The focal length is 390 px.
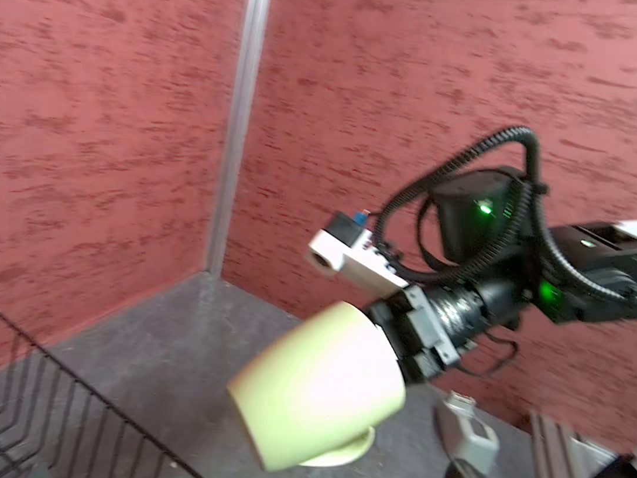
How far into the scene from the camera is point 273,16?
0.83 metres

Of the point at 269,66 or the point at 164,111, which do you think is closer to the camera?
the point at 164,111

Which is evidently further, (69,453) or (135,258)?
(135,258)

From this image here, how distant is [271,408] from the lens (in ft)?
0.80

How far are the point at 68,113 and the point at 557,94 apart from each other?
74.2 cm

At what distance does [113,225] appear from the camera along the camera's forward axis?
638 millimetres

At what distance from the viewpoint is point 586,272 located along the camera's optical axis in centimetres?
34.3

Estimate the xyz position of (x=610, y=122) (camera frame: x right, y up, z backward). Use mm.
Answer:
(430, 163, -701)

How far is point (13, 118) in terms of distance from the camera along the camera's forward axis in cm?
42.4

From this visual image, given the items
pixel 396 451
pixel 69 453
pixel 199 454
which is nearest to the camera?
pixel 69 453

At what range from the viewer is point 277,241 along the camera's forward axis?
3.052 feet

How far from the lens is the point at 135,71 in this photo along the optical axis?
0.58 m

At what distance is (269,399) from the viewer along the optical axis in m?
0.24

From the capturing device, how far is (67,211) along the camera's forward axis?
537 millimetres

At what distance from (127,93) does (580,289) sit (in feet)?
1.98

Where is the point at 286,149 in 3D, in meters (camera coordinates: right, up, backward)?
(-0.079, 0.183, -0.879)

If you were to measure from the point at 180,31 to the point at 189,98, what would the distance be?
0.364 ft

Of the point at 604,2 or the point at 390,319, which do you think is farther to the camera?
the point at 604,2

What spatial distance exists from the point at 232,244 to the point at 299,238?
0.606 ft

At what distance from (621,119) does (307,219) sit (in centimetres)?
53.0

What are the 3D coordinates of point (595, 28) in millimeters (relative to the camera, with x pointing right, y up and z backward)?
(396, 289, -686)

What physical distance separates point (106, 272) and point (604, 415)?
912 mm

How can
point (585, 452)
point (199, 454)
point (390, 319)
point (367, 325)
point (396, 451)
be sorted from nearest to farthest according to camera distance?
point (367, 325) < point (390, 319) < point (199, 454) < point (396, 451) < point (585, 452)
